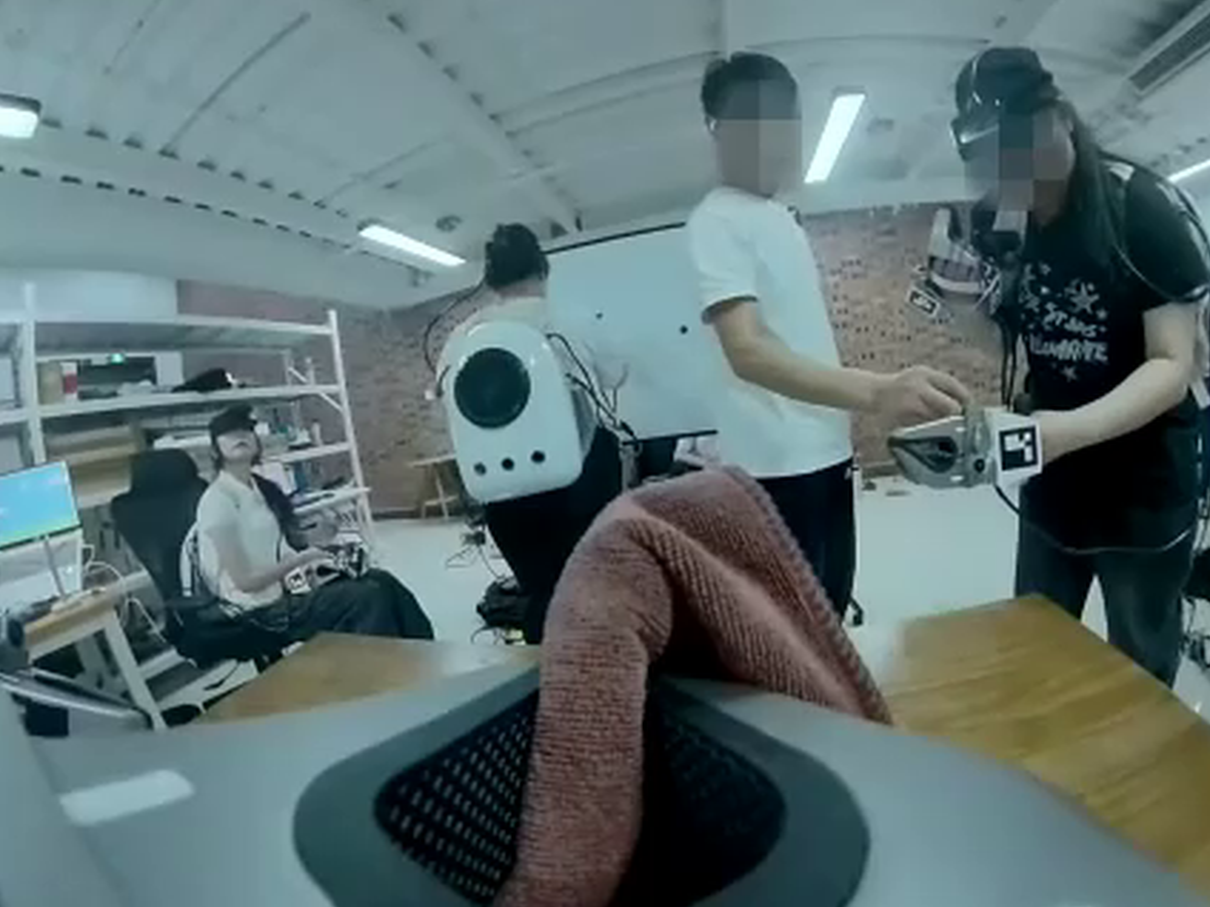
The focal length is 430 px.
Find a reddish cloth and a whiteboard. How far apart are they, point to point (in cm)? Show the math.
Reddish cloth: pixel (689, 577), depth: about 9.3 cm
Whiteboard: pixel (626, 292), depth: about 176.8 cm
Gap in the image plane: about 72.1 cm
Depth gap = 176.8 - 9.3 = 167.5 cm
Straight-line distance = sqrt(gap in the image plane^2 + depth gap^2) = sqrt(72.1^2 + 167.5^2) = 182.4 cm
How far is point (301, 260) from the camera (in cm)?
334.4
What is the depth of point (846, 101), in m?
1.75
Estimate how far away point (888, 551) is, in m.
2.16
